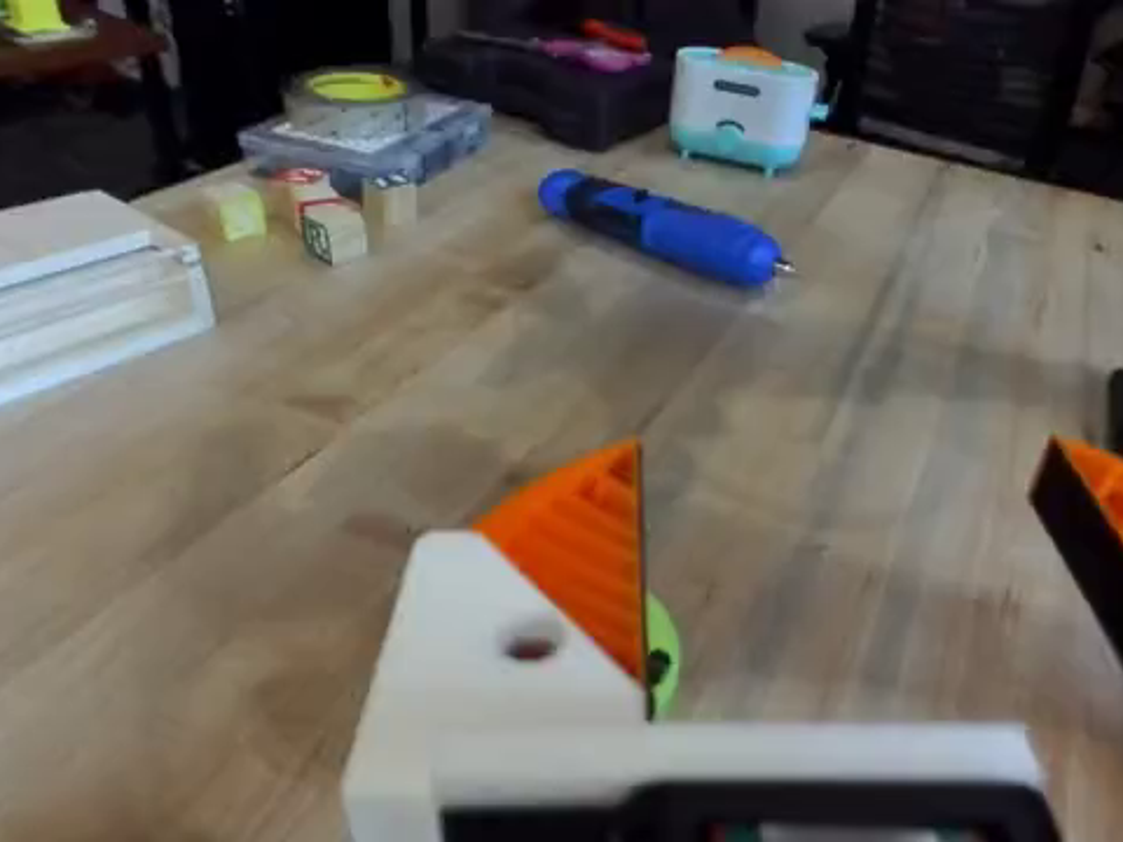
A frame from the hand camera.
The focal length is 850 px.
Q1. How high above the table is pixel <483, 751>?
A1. 18.5 cm

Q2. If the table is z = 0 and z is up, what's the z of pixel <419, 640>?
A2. 17.7 cm

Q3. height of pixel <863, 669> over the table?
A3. 0.0 cm

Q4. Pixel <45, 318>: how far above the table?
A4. 2.6 cm

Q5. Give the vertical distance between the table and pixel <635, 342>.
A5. 0.0 cm

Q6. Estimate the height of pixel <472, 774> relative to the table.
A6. 18.5 cm

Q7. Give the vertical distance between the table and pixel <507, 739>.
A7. 18.4 cm

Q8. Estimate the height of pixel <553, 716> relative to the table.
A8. 18.3 cm

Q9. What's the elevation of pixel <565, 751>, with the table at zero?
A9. 18.7 cm

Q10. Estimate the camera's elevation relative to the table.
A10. 28.1 cm

